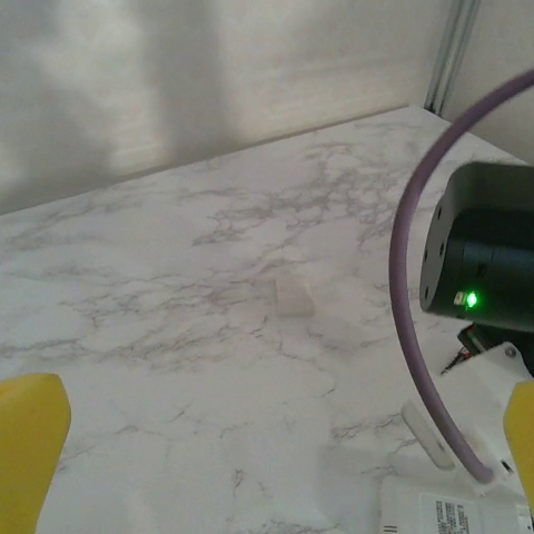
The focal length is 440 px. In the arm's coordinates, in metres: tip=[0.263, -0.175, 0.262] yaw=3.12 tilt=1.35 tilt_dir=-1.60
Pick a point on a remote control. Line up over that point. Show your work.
Remote control: at (452, 512)
Going straight down, the gripper lands: below the image
Gap right in the image: about 0.128 m
Gap up in the image: about 0.059 m
Image right, in the arm's axes = (cos(yaw), sin(yaw)) = (cos(3.12), sin(3.12)) = (-1.000, 0.022)
Image up, in the arm's axes = (-sin(yaw), cos(yaw)) = (-0.022, -1.000)
Move = gap right * image right + gap up * image up = 0.128 * (-1.000, 0.022) + 0.059 * (-0.022, -1.000) = (-0.129, -0.056) m
Goal = tip + move = (0.263, -0.175) + (-0.129, -0.056) = (0.134, -0.231) m
Distance to move = sqrt((-0.129)^2 + (-0.056)^2) = 0.141 m
Lined up already (within 0.02 m)? 0.141 >= 0.02, so no
